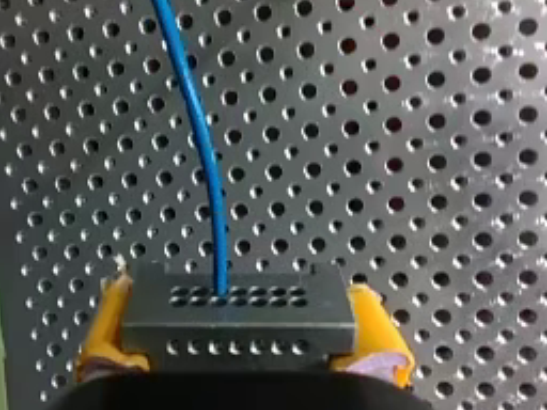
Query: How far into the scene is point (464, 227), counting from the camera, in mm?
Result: 326 mm
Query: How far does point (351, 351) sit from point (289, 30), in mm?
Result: 238 mm
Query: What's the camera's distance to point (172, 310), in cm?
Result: 11.3 cm
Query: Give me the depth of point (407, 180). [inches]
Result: 12.8 in
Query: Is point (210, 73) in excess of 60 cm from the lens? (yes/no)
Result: no
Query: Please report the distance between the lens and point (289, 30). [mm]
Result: 323 mm
